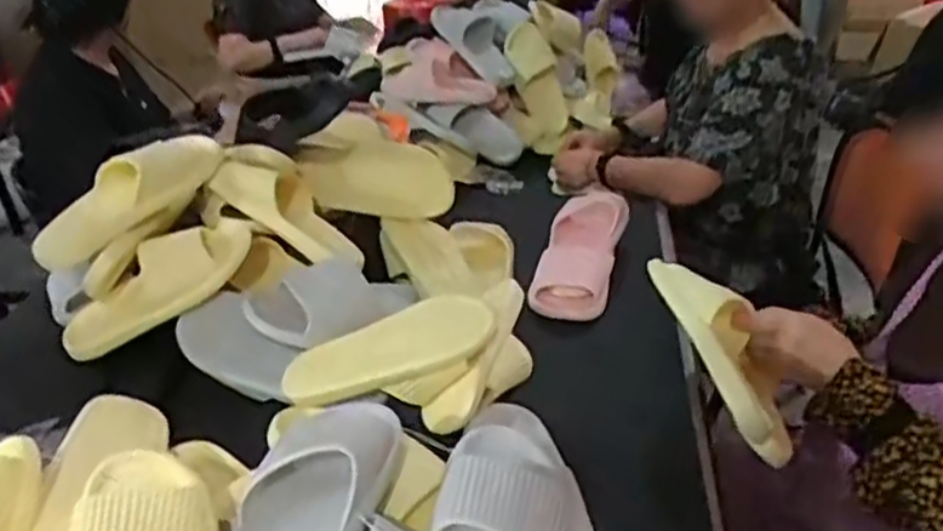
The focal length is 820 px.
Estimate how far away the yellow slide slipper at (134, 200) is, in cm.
106.7
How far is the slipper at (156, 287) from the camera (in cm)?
103.1
